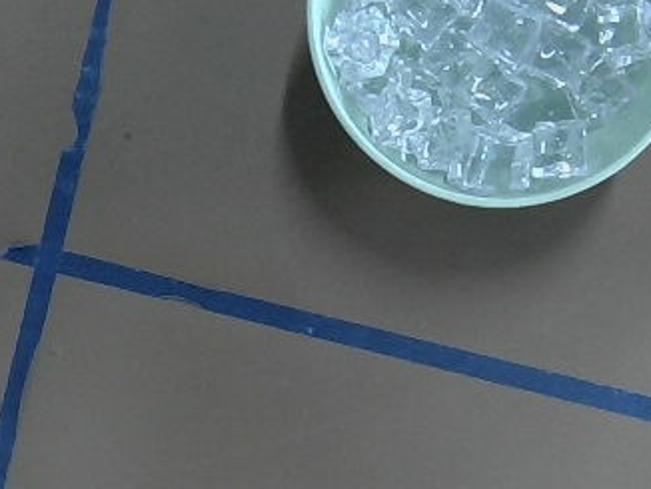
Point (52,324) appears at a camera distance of 0.39 metres.
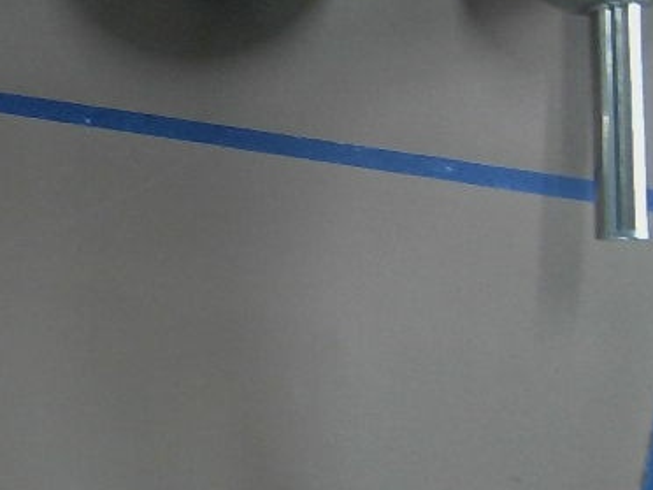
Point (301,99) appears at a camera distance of 0.37 metres.
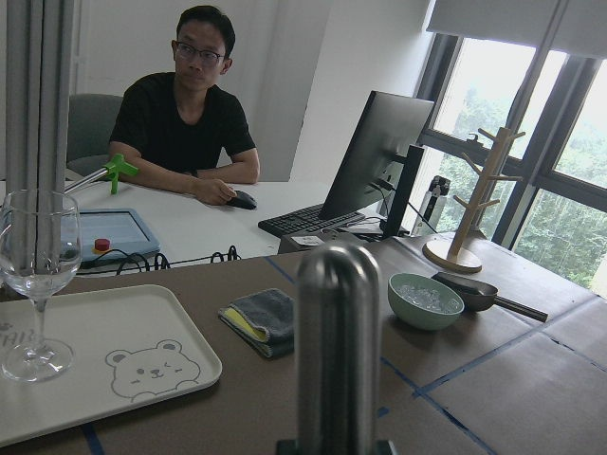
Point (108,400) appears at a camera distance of 0.47 metres.
